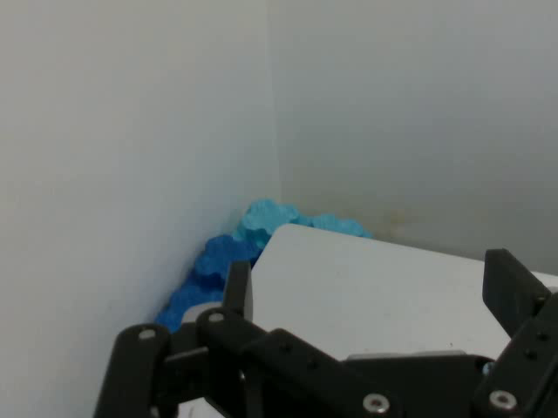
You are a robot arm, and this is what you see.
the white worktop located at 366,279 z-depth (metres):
0.97
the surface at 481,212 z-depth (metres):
1.25
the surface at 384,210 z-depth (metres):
1.35
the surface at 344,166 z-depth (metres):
1.31
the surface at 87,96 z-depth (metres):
0.72
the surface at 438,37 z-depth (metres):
1.05
